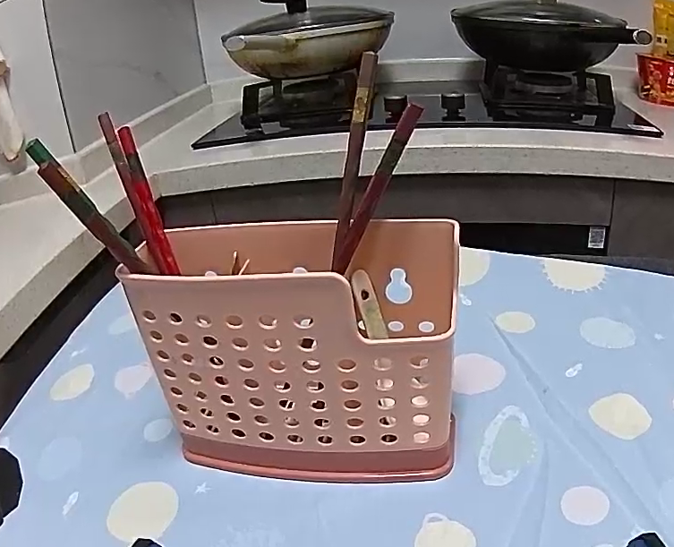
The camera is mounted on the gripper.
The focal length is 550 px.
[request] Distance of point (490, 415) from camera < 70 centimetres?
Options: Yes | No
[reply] Yes
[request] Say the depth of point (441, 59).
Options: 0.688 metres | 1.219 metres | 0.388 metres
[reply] 1.219 metres
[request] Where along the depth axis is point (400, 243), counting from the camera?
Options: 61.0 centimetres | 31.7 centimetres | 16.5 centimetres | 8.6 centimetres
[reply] 31.7 centimetres
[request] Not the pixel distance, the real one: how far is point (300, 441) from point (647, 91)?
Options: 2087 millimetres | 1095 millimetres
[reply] 1095 millimetres
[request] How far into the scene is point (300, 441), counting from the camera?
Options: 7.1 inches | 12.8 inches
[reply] 12.8 inches
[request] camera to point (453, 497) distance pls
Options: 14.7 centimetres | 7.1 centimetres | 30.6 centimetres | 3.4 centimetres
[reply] 30.6 centimetres
